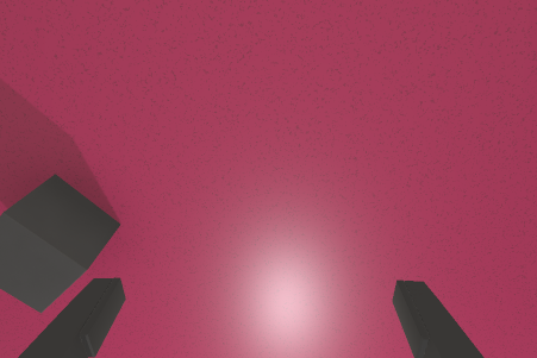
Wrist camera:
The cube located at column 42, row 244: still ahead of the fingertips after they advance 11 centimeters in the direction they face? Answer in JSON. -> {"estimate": false}
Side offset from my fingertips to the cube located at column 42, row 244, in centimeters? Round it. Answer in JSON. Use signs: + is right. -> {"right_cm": -12}
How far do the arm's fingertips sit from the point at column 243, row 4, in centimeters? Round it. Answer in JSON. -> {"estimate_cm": 15}
